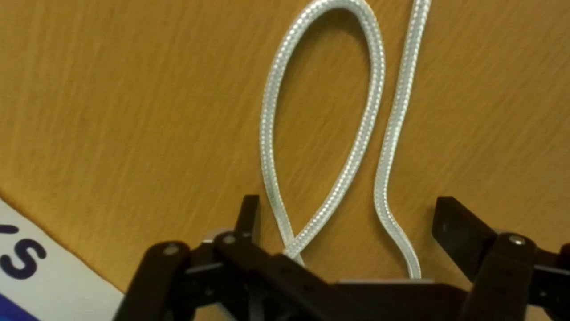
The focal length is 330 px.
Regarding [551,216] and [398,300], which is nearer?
[398,300]

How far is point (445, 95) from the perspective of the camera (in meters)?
0.146

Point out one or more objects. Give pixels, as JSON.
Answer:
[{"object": "rope", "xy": [269, 121]}]

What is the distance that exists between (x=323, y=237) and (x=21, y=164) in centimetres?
15.2

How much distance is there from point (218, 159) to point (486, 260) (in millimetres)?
113

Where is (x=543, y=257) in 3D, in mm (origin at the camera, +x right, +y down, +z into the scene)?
(89, 33, 114)

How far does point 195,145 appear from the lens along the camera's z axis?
0.153 metres

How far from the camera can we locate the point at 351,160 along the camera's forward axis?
0.509 feet

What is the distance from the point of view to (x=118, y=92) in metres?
0.143

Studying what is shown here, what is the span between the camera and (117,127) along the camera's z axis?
0.149 meters

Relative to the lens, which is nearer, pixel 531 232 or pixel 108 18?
pixel 108 18

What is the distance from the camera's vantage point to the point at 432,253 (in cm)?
18.0

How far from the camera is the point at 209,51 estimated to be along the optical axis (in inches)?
5.41

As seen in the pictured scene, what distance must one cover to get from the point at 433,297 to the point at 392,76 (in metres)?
0.091

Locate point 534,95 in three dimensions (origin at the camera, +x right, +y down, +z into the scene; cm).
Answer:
(11.2, -3.0, 14.7)

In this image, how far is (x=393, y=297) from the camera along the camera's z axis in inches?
3.53

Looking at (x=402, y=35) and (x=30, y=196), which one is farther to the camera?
(x=30, y=196)

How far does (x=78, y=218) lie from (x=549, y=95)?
233 mm
